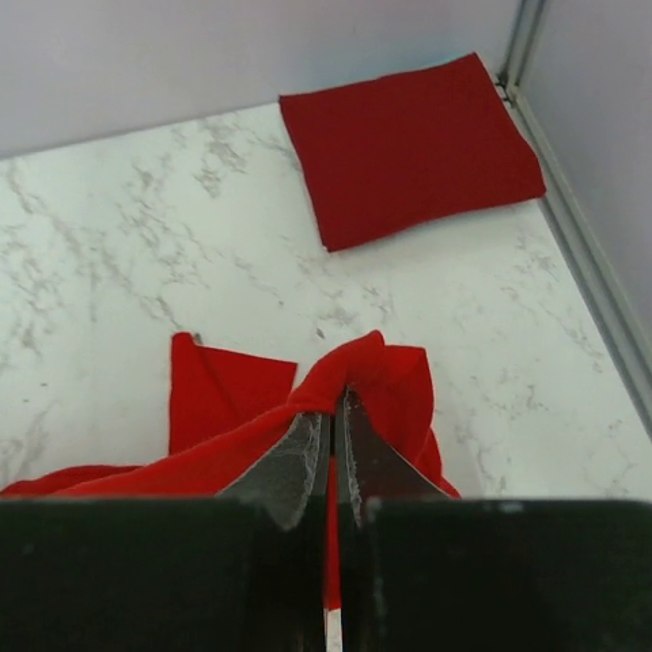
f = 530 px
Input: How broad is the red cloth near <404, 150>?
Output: around 23.7 centimetres
